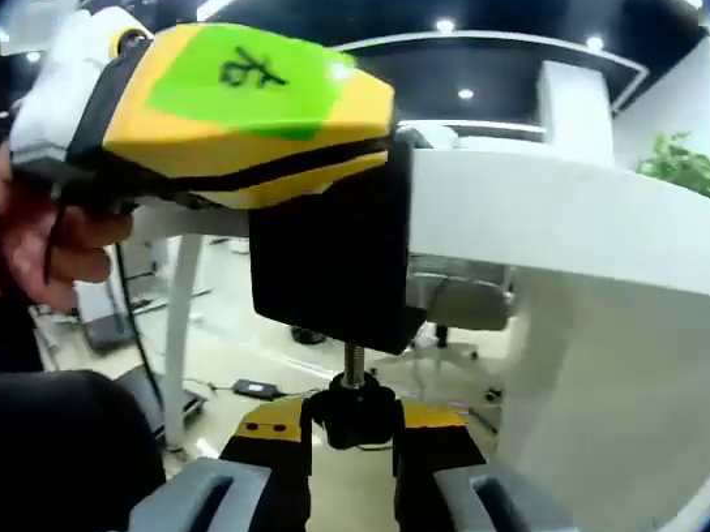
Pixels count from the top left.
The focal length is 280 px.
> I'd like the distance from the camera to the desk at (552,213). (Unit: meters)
Roughly 0.046 meters.
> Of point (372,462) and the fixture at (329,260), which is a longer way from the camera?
Point (372,462).
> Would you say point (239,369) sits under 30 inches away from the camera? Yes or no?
No.
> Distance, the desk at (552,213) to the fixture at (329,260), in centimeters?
Roughly 5.3 centimeters.
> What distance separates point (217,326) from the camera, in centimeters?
Roughly 155.0 centimeters.
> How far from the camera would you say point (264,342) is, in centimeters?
Roughly 142.9 centimeters.
